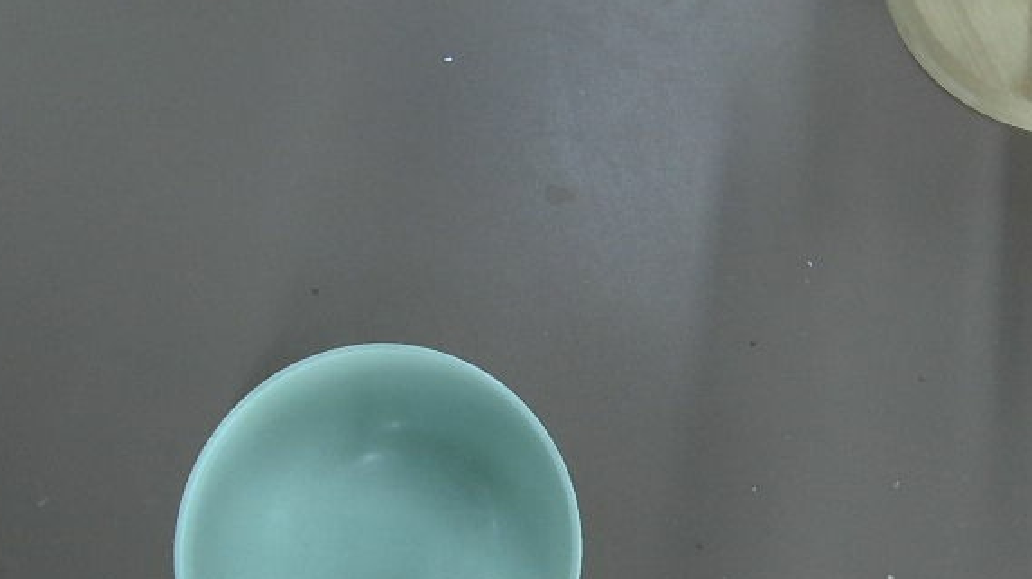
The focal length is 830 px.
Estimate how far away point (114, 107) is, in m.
0.371
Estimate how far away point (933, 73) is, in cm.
37.1
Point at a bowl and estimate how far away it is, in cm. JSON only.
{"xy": [377, 531], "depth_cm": 32.7}
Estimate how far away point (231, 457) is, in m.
0.291
